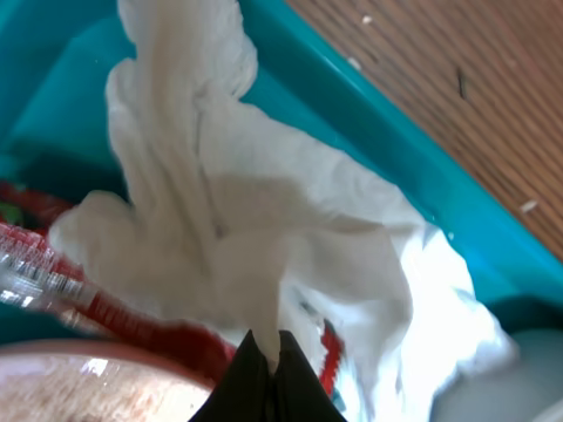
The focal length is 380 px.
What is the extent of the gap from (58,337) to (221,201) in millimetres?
82

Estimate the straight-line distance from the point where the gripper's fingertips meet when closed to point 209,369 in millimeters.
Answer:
46

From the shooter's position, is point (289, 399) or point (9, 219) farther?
point (9, 219)

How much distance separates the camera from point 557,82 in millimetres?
147

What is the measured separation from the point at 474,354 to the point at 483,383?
0.035ft

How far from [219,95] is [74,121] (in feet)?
0.155

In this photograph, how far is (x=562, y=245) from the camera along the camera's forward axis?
0.170m

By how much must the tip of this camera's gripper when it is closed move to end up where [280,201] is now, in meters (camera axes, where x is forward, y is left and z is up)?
(0.029, -0.003, 0.037)

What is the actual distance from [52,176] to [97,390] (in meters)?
0.080

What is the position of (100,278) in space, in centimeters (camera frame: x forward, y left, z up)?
(11.1, 5.4, -2.0)

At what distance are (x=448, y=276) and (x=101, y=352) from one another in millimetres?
129

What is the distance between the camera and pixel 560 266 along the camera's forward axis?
0.156 metres

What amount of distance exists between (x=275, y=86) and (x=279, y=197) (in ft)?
0.121

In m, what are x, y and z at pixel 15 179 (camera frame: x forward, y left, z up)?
(0.119, 0.086, 0.010)

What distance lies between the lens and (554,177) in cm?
15.9

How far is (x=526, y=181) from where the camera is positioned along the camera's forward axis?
157mm

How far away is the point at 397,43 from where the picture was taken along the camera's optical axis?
0.132 m

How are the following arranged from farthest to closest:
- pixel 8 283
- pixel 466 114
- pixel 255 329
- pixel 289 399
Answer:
pixel 466 114
pixel 8 283
pixel 255 329
pixel 289 399

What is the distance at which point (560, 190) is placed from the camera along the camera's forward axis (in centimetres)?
16.1

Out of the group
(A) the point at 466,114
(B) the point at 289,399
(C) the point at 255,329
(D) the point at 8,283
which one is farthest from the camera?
(A) the point at 466,114

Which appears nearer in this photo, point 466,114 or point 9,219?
point 9,219

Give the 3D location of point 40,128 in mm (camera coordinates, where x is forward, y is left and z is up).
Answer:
(116, 75, 26)

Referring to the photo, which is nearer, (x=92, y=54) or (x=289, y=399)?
(x=289, y=399)

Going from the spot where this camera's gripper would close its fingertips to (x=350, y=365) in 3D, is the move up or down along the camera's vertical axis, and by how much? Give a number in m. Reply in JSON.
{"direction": "down", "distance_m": 0.023}

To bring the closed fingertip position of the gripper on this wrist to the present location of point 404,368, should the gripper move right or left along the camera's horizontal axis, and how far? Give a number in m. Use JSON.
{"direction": "right", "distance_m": 0.050}

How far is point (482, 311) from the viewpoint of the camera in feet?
0.494

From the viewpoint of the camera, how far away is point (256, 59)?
11.9 centimetres
